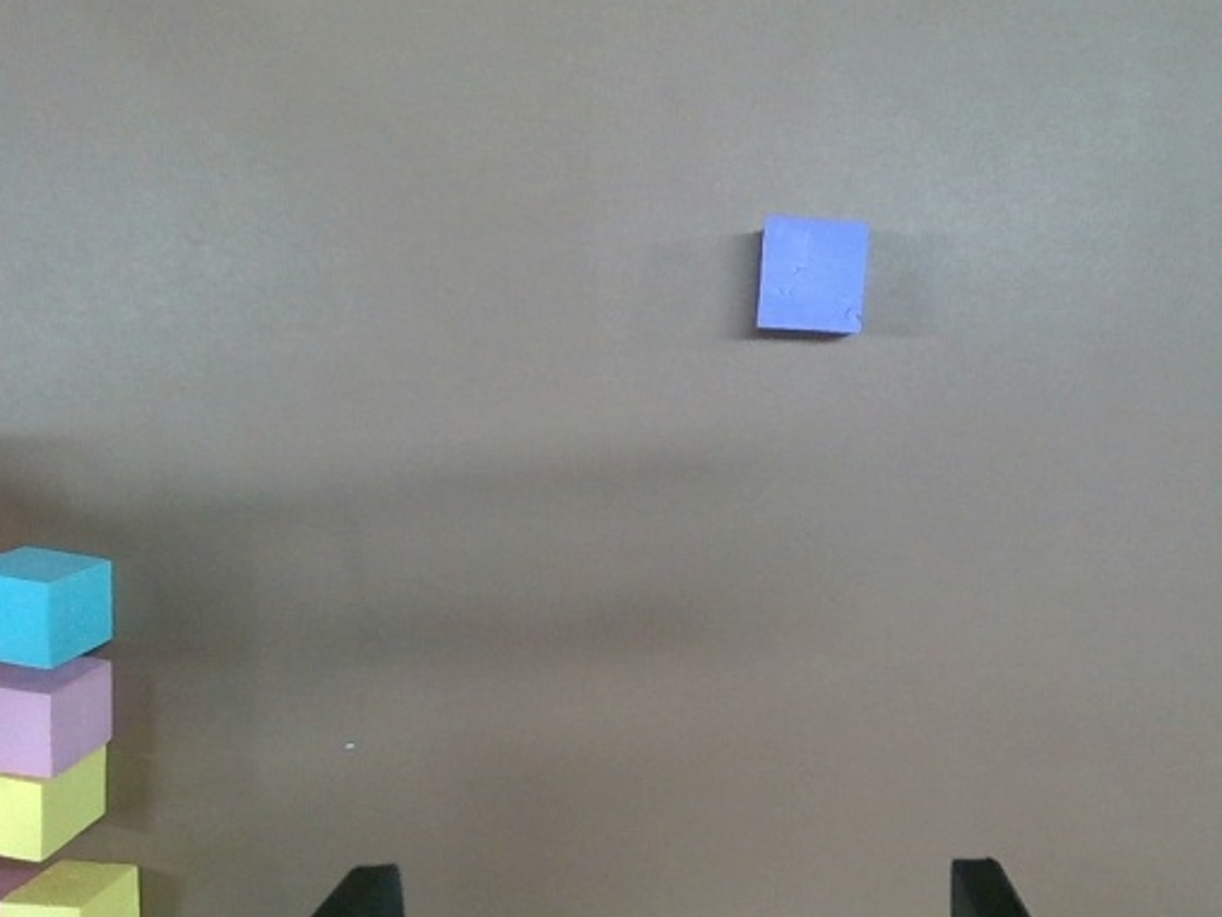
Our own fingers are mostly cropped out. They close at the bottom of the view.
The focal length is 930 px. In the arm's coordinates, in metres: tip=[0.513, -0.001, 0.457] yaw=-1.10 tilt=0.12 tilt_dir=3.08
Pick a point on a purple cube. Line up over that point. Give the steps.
Purple cube: pixel (814, 256)
Spot straight below the gripper: (760, 473)
Offset right in the image ≈ 0.033 m
Offset up in the image ≈ 0.133 m
Image right, in the arm's axes = (cos(yaw), sin(yaw)) = (cos(-1.10), sin(-1.10)) = (0.454, -0.891)
Image up, in the arm's axes = (-sin(yaw), cos(yaw)) = (0.891, 0.454)
Move = offset right · image right + offset up · image up = 0.033 · (0.454, -0.891) + 0.133 · (0.891, 0.454) = (0.133, 0.031) m
Target = tip + move = (0.513, -0.001) + (0.133, 0.031) = (0.646, 0.030) m
Length of the move = √(0.133² + 0.031²) = 0.137 m
Lined up before the move (within 0.02 m)? 0.137 ≥ 0.02, so no
